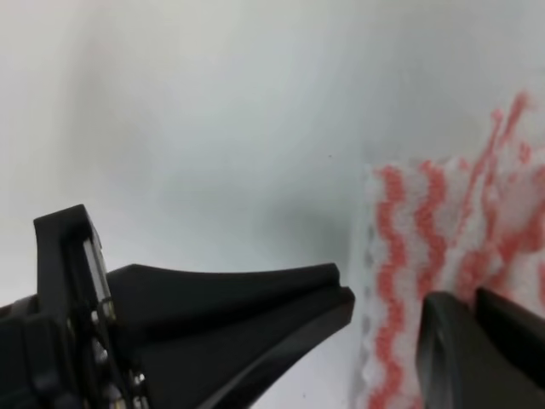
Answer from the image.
Prompt: Please tell me the depth of pixel (x=32, y=74) as seen from the camera. A rough figure will do.
Response: approx. 308mm

Prompt: Find the real distance, not the image one, between pixel (x=192, y=43) and pixel (x=461, y=66). A rough figure will do.
Response: approx. 124mm

Prompt: What distance is pixel (x=192, y=43) from the camera at? A rough figure will do.
Response: approx. 244mm

Prompt: I need to know if pixel (x=97, y=187) is closer than 150mm to the camera. (yes/no)
Response: no

Prompt: Does pixel (x=483, y=25) fall at a range of less than 400mm from the camera? (yes/no)
Response: yes

